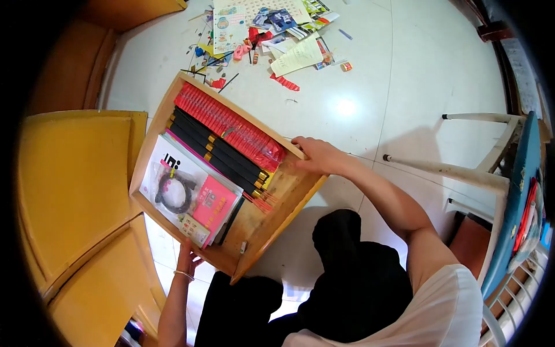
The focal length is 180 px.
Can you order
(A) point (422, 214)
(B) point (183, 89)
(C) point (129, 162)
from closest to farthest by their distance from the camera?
1. (A) point (422, 214)
2. (B) point (183, 89)
3. (C) point (129, 162)

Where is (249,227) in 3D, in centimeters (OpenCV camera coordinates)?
(-11.4, 13.4, 51.7)

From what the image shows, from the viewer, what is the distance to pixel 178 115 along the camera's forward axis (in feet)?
1.312

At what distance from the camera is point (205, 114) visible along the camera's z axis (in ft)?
1.227

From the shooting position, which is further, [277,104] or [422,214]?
[277,104]

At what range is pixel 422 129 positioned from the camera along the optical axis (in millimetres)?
445

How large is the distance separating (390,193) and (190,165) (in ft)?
1.538

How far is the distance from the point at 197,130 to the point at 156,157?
0.156 m

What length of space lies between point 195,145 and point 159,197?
200 mm

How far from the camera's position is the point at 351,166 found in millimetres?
303

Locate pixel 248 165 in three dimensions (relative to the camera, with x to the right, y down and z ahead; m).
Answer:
(-0.095, -0.042, 0.433)

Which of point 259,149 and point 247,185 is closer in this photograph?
point 259,149

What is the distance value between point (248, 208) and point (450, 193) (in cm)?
79.3

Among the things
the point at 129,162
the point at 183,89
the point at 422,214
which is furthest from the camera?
the point at 129,162

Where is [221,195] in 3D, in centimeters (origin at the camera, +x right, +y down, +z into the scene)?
(-17.1, 3.2, 43.6)

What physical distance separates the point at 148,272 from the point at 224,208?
515 millimetres

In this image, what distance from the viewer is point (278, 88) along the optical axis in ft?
1.370

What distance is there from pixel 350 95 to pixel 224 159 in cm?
37.7

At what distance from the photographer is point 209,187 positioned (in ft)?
1.419

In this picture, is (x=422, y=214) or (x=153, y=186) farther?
(x=153, y=186)

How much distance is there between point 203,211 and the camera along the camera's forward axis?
44.5 centimetres

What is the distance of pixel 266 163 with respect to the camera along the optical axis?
0.411 metres

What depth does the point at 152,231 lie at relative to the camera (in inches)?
21.01
